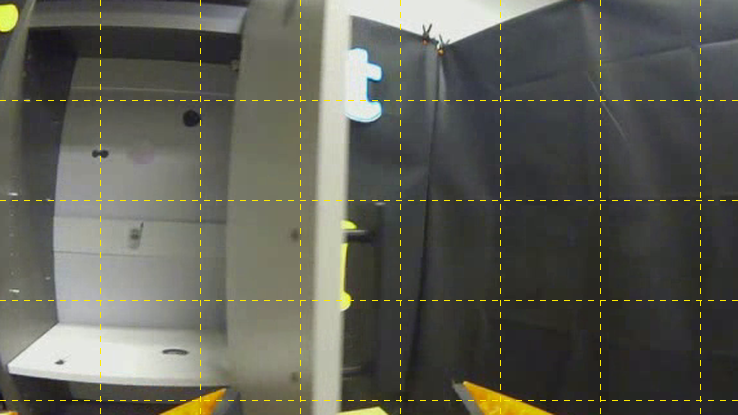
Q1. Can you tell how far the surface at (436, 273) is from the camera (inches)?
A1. About 45.8 inches

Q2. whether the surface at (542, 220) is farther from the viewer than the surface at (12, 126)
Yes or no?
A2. Yes

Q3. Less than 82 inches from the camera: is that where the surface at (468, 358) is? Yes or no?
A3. Yes

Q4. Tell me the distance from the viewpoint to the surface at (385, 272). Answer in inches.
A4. About 46.1 inches

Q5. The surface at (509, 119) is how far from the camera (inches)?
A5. About 40.4 inches

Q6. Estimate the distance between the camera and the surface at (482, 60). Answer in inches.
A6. About 44.1 inches

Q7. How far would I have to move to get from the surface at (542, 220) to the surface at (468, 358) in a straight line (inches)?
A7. About 18.2 inches

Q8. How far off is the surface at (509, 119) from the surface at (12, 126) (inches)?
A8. About 42.3 inches

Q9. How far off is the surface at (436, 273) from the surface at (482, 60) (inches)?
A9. About 28.4 inches

